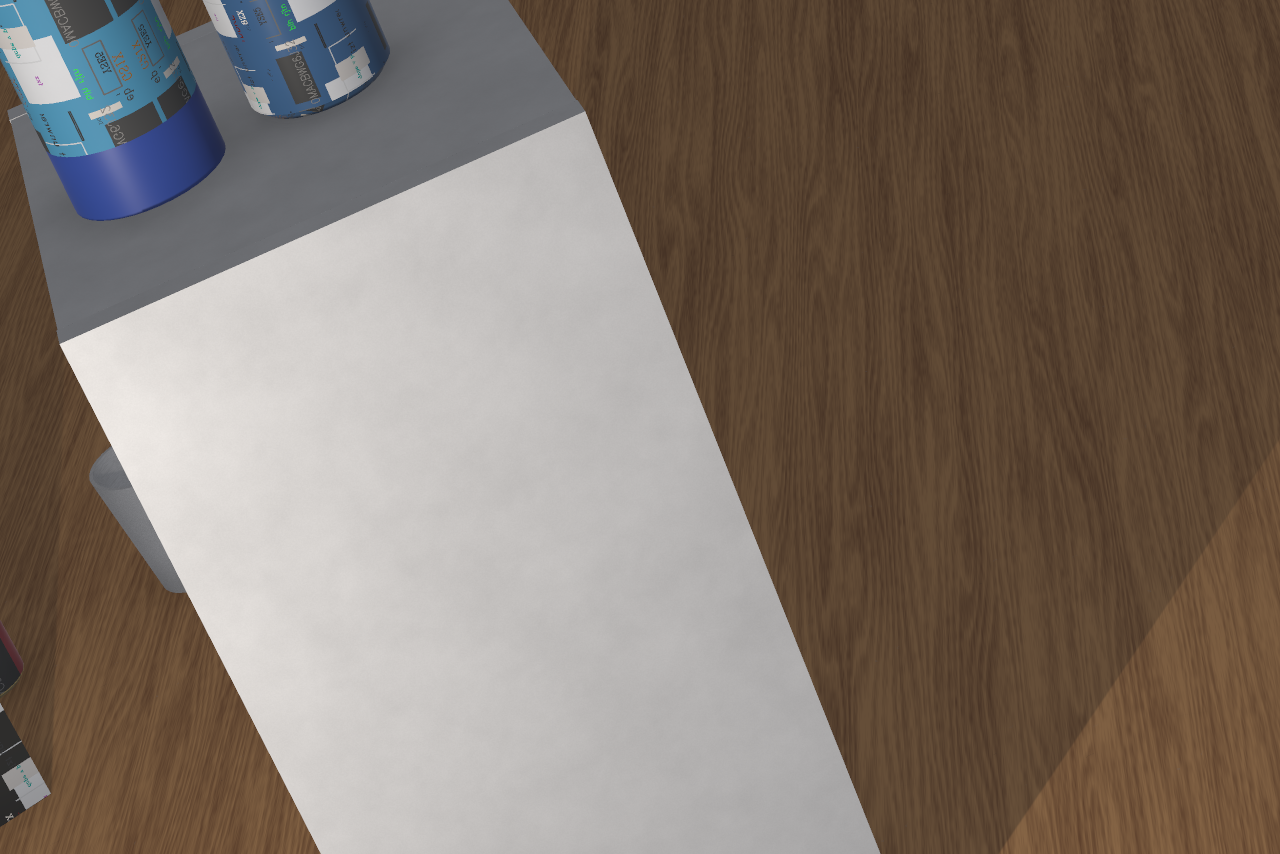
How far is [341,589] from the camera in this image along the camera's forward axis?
5.559ft

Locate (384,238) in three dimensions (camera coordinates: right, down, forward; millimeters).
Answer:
(-128, -95, 1614)

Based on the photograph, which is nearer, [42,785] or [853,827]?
[853,827]

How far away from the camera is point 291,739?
5.663 ft

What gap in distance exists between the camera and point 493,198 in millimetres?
1619

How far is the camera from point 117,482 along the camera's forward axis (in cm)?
256.6

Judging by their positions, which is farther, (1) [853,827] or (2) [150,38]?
(1) [853,827]

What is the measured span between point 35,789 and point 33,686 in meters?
0.164

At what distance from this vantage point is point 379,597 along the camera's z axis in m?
1.702

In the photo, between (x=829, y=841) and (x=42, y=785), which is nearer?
(x=829, y=841)

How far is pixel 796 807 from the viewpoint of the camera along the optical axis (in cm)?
182.9

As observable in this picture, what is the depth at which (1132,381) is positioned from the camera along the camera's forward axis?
2348mm

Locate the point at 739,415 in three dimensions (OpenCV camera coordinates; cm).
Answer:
(7.7, -0.9, 249.8)

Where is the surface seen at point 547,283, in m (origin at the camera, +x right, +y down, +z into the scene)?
(-0.047, -0.074, 1.647)

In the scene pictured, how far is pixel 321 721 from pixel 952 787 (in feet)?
1.580

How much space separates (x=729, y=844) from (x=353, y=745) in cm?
23.4

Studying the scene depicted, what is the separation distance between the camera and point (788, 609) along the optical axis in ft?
7.399

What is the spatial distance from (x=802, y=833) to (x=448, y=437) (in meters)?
0.341

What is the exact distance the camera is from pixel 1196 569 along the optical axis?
6.993ft

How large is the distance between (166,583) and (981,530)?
69.3cm

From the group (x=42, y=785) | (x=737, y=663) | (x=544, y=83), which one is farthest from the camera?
(x=42, y=785)

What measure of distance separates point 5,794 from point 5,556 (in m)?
0.396

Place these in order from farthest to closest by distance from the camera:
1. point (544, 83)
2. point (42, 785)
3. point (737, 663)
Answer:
1. point (42, 785)
2. point (737, 663)
3. point (544, 83)
